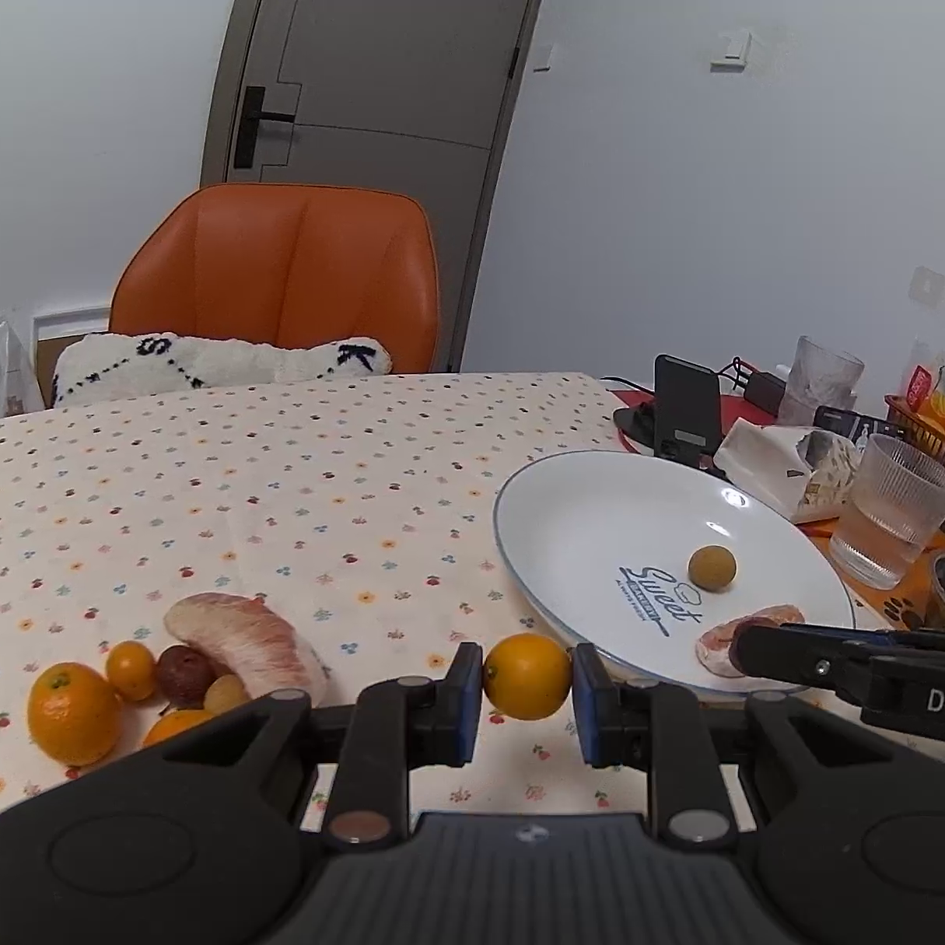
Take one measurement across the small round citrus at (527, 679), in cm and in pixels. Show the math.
Physical span ≈ 2.3 cm
Endpoints: (527, 633), (527, 719)
Apparent span = 719 - 633 = 86 px
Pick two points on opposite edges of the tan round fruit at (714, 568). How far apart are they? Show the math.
Physical span ≈ 2.9 cm
Endpoints: (687, 568), (736, 568)
Apparent span = 736 - 687 = 49 px
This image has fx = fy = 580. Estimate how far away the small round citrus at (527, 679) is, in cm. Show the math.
Distance from the camera = focal length · physical span / apparent span = 580 · 2.3 / 86 = 15.5 cm
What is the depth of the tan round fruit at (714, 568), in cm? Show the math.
Distance from the camera = focal length · physical span / apparent span = 580 · 2.9 / 49 = 34.3 cm
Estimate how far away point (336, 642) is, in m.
0.243
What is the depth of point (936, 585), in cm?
31.0
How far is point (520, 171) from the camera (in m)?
1.463
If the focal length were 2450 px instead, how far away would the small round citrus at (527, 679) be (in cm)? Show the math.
Distance from the camera = focal length · physical span / apparent span = 2450 · 2.3 / 86 = 65.5 cm
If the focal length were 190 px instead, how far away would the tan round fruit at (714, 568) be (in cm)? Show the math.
Distance from the camera = focal length · physical span / apparent span = 190 · 2.9 / 49 = 11.2 cm
